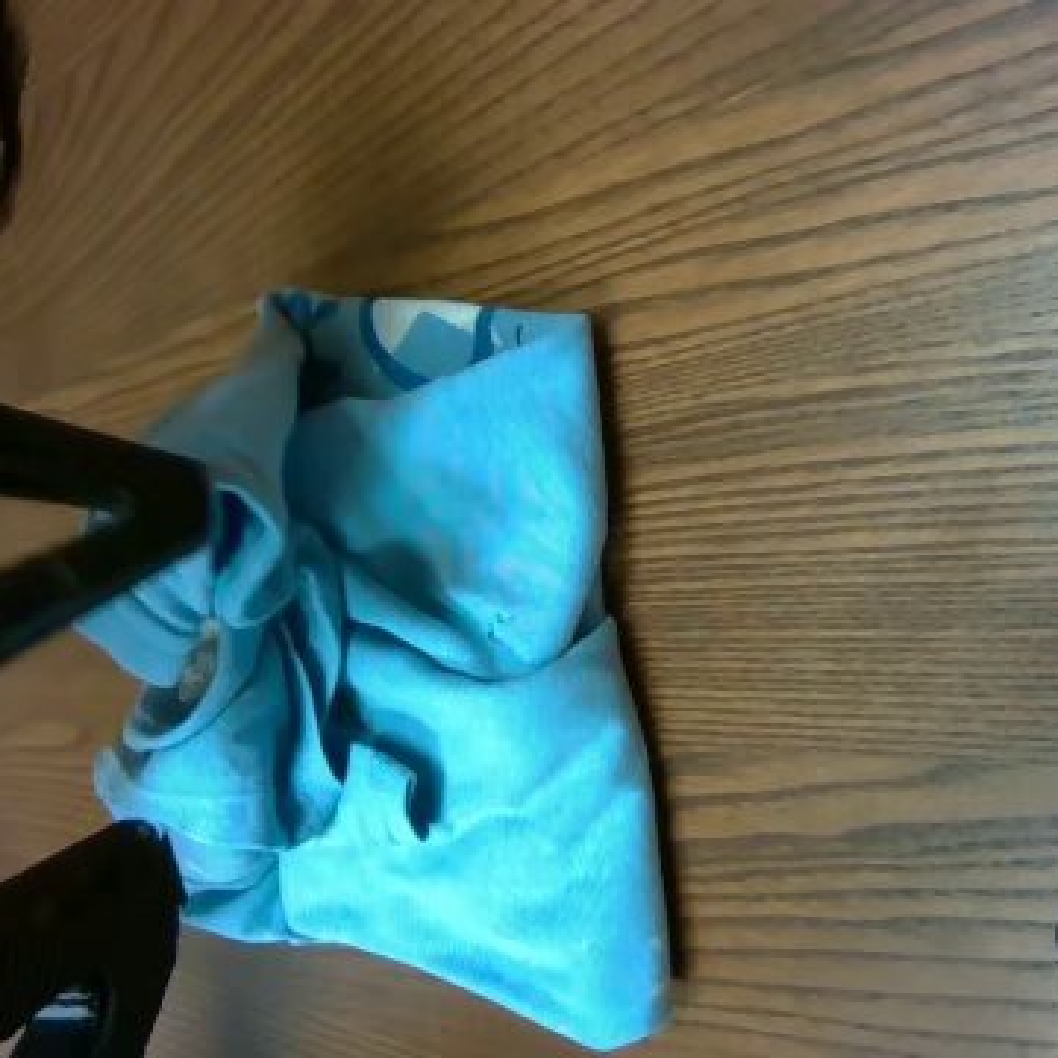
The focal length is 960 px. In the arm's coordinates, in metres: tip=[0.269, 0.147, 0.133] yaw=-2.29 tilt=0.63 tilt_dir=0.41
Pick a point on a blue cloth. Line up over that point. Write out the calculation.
Blue cloth: pixel (377, 759)
Going straight down, the gripper lands at: (978, 591)
Offset right in the picture ≈ -0.153 m
Offset up in the picture ≈ -0.064 m
Picture right, in the arm's axes = (cos(yaw), sin(yaw)) = (cos(-2.29), sin(-2.29)) = (-0.659, -0.752)
Picture up, in the arm's axes = (-sin(yaw), cos(yaw)) = (0.752, -0.659)
Move = offset right * picture right + offset up * picture up = -0.153 * (-0.659, -0.752) + (-0.064) * (0.752, -0.659) = (0.053, 0.157) m
Goal = tip + move = (0.269, 0.147) + (0.053, 0.157) = (0.322, 0.304) m
Length of the move = sqrt(0.053^2 + 0.157^2) = 0.166 m
Lined up already (within 0.02 m)? 0.166 >= 0.02, so no
